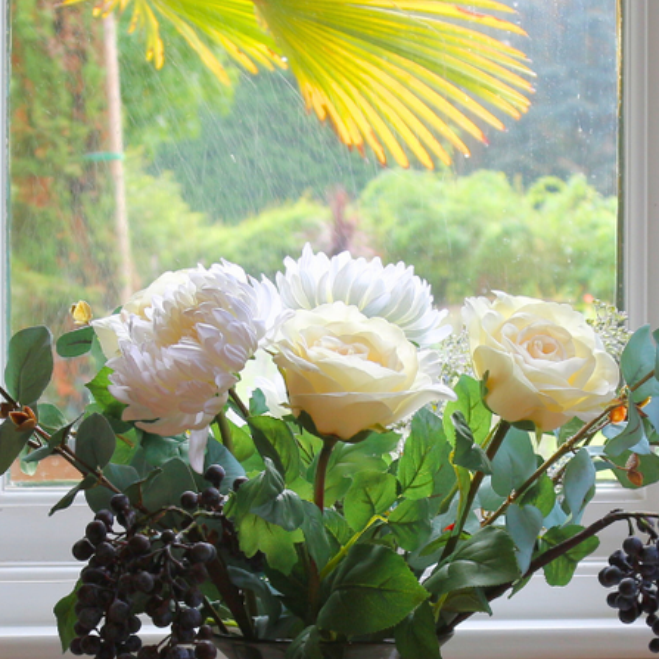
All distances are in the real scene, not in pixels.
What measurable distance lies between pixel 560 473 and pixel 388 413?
172mm

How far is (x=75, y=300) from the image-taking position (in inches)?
55.3

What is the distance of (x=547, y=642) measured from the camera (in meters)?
1.25

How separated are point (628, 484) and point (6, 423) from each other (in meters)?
0.39

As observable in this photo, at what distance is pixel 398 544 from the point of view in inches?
32.8

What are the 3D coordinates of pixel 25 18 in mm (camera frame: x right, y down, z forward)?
(-319, -324, 1436)

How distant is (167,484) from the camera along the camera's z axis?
0.80m

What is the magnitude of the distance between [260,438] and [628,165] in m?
0.78

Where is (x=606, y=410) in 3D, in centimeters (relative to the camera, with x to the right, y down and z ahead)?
(17, 5, 81)

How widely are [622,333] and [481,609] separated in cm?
24

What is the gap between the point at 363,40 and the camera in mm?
1476

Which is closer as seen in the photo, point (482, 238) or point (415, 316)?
point (415, 316)

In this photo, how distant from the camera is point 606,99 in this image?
1.51 meters

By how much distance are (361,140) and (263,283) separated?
69 cm

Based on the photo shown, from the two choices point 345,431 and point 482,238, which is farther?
point 482,238

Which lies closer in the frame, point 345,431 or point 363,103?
point 345,431

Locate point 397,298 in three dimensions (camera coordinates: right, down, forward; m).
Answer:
(0.04, -0.02, 0.82)

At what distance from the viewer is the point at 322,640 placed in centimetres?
82

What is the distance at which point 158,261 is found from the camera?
1431mm

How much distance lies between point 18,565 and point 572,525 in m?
0.67

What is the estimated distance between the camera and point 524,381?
76 cm
